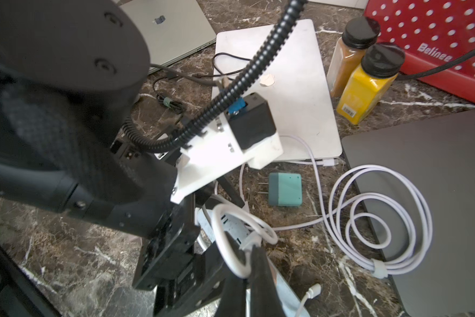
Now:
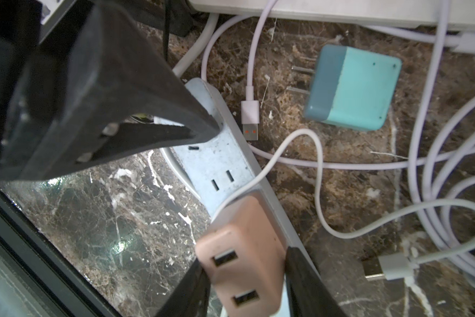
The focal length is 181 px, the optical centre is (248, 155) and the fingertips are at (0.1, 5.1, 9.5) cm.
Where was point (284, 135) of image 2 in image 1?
[262, 216]
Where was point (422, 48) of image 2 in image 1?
[311, 166]
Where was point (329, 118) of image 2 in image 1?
[279, 203]
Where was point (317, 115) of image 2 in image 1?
[273, 202]
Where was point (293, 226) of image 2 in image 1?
[277, 270]
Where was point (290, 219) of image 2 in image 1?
[275, 267]
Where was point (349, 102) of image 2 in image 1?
[285, 194]
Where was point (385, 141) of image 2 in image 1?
[311, 209]
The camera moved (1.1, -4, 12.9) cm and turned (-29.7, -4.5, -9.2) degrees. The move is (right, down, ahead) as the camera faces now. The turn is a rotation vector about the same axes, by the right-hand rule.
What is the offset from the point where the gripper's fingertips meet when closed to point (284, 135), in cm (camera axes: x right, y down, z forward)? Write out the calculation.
Same point in image 1: (262, 216)
Lens distortion: small, but non-square pixels can throw off triangulation
Estimated depth ≈ 14.2 cm
Right of the camera = (x - centre x) × depth / focal length = (284 - 248) × 14.2 / 181 = 2.8 cm
Down from the camera = (y - centre y) × depth / focal length = (135 - 155) × 14.2 / 181 = -1.6 cm
Offset = (right, down, depth) - fingertips = (2.8, -1.6, 14.2) - (0.1, 5.1, 9.5) = (2.7, -6.7, 4.7) cm
Between the fingers? no
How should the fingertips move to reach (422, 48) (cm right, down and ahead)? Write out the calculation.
Same point in image 1: (311, 166)
Lens distortion: small
Corrected for the turn = (311, 166) rotated by (29.7, 4.5, 9.2) degrees = (340, 78)
Parallax in x = 340 - 422 = -82 px
Pixels from centre = 340 - 248 = 92 px
Depth = (focal length × move right - pixels from centre × move ahead) / parallax = (181 × 1.1 - 92 × 12.9) / (-82) = (199.1 - 1186.8) / (-82) = -987.7 / (-82) = 12.0 cm
Right of the camera ≈ 11.6 cm
Down from the camera ≈ -6.6 cm
Offset = (right, down, depth) - fingertips = (11.6, -6.6, 12.0) - (0.1, 5.1, 9.5) = (11.5, -11.7, 2.5) cm
Between the fingers? no
